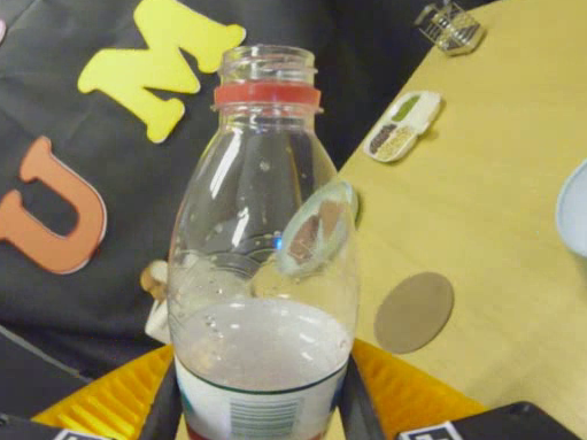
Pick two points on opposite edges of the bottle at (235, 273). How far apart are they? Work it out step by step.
True size ~ 5.5 cm
Edge pixels: (169, 273), (356, 273)
Size in the image = 356 - 169 = 187 px
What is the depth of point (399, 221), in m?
0.480
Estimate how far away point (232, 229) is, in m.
0.099
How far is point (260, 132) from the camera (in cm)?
10.2
